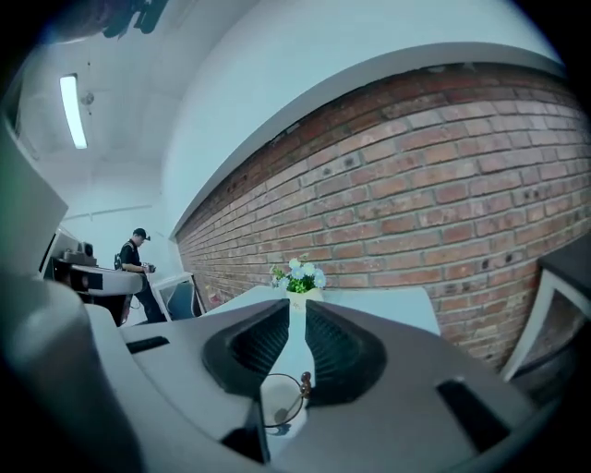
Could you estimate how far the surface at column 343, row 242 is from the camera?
47.3 centimetres.

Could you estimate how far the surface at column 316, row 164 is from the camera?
47.9 centimetres.

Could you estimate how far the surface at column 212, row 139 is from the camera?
62.0 centimetres.

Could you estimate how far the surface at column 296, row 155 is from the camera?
51.5 centimetres.

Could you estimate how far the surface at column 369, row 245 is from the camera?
42.2 centimetres.

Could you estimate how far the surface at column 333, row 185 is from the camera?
45.8 centimetres.

